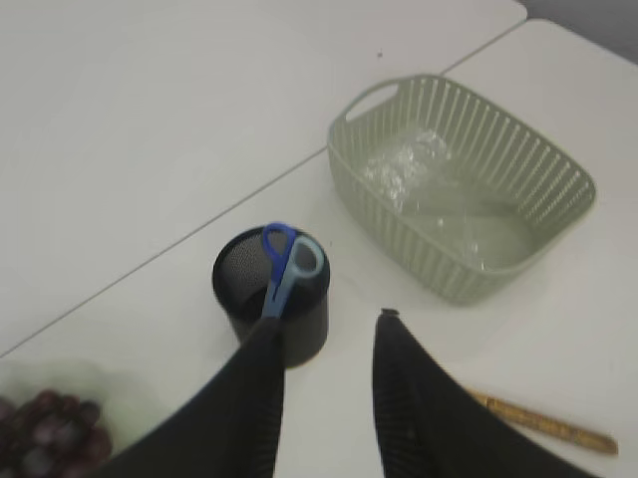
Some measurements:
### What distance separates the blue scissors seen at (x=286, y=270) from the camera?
35.2 cm

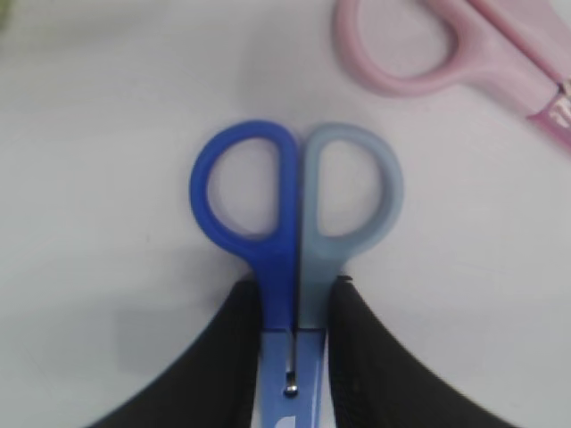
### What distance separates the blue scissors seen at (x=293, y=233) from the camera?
10.6 cm

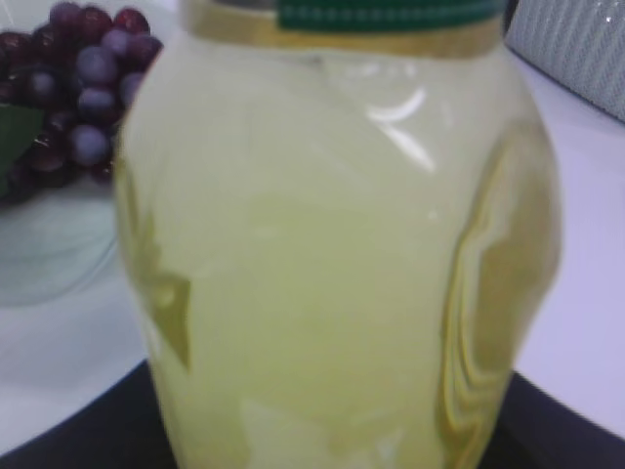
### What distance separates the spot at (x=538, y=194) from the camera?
27.3 cm

